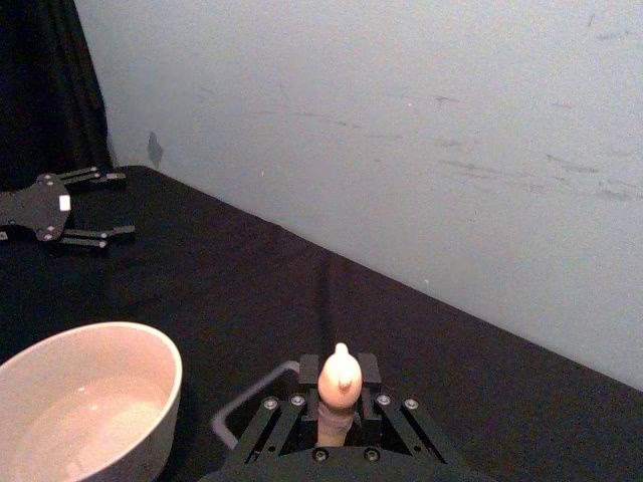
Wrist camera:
Question: Based on this photo, what's the distance between the spot at pixel [635, 183] and the spot at pixel [198, 89] (inches)? No need to be exact.
Answer: About 23 inches.

Question: Is the spot at pixel [198, 89] set back farther from the camera than the spot at pixel [210, 309]?
Answer: Yes

Question: Let me check the distance from the spot at pixel [126, 109] to the spot at pixel [625, 151]. Measure in inches. No need to be exact.
Answer: 33 inches or so.

Question: Distance, the spot at pixel [183, 150] to the spot at pixel [210, 309] (inches)? No need to be exact.
Answer: approx 16 inches

Question: Does the camera see the spot at pixel [414, 375] from a shorter distance than the spot at pixel [635, 183]?
Answer: No

